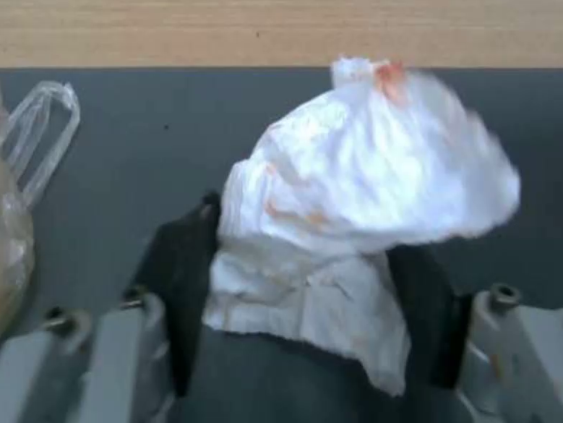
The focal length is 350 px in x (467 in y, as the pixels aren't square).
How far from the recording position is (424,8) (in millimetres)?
244

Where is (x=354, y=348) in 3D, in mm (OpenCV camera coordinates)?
(21, 30, 102)

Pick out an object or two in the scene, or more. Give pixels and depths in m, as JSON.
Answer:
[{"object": "crumpled white tissue", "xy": [363, 171], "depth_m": 0.090}]

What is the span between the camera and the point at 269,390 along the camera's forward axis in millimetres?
105

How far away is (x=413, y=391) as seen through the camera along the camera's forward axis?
0.353ft

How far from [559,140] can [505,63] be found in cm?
5.7

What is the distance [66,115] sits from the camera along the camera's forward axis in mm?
163

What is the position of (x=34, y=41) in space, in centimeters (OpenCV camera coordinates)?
(-14.3, -7.4, 20.2)

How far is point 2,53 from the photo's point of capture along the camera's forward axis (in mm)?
195

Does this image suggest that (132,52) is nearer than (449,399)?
No

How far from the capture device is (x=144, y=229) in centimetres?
13.2

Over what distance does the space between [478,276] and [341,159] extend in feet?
0.236

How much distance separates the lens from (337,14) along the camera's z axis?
0.233 m

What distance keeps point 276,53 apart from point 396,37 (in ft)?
0.251

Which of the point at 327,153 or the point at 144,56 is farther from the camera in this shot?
the point at 144,56

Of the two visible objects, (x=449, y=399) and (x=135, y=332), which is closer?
(x=135, y=332)

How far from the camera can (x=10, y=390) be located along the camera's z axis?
0.059 metres

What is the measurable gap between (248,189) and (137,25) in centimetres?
16.5
